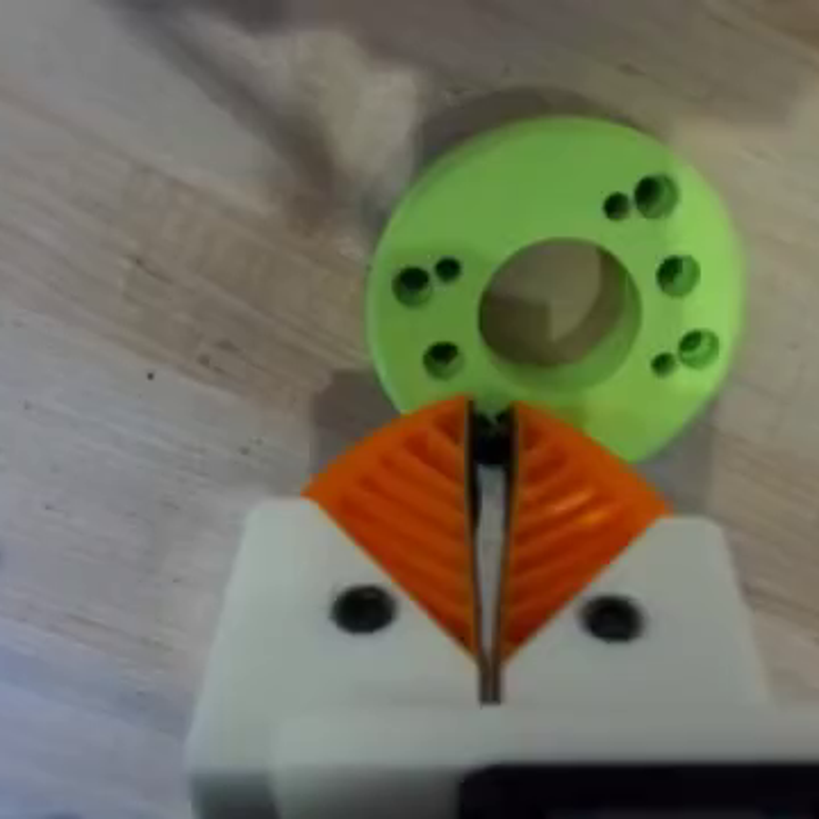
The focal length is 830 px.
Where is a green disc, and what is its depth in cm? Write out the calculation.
Location: (563, 178)
Endpoints: (381, 240), (741, 316)
Span in pixels = sqrt((741 - 381)^2 + (316 - 240)^2) = 368 px
Real span ≈ 8.8 cm
Depth = focal length * real span / span in pixels = 830 * 8.8 / 368 = 19.8 cm
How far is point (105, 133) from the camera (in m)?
0.191
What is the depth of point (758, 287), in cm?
21.7
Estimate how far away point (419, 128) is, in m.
0.197
